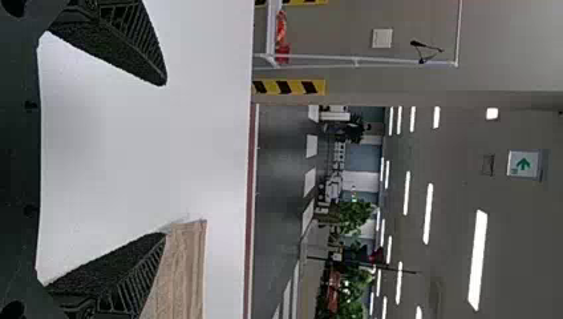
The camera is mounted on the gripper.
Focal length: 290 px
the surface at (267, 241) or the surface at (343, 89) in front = the surface at (343, 89)
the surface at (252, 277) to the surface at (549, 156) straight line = 3.2 metres
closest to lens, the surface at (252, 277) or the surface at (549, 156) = the surface at (549, 156)
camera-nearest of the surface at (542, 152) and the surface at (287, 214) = the surface at (542, 152)
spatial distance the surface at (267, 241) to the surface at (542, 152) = 3.1 metres
